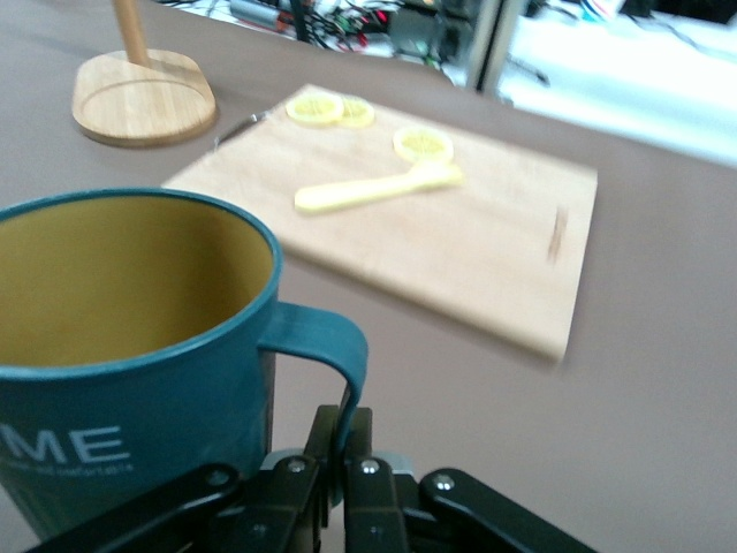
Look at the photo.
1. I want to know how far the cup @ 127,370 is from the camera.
It's about 84 mm away.
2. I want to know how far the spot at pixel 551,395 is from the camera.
It's about 279 mm away.
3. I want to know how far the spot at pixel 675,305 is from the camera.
It's about 344 mm away.
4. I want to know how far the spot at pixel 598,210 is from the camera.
It's about 423 mm away.
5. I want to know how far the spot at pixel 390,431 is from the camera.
It's about 252 mm away.
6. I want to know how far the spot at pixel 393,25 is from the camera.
It's about 663 mm away.
